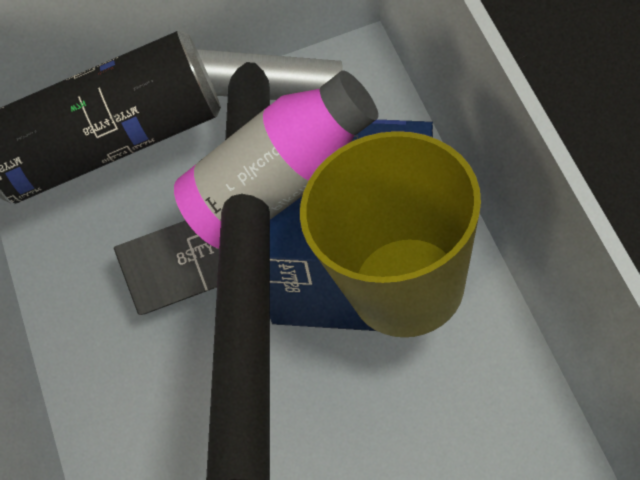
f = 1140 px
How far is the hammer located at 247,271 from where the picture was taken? 526 mm
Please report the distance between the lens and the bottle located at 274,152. 562 mm
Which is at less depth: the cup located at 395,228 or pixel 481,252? The cup located at 395,228
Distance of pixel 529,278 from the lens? 645 mm
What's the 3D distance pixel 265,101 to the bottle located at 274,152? 99 mm
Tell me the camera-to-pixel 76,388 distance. 674 mm
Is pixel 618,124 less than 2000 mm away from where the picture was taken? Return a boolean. True
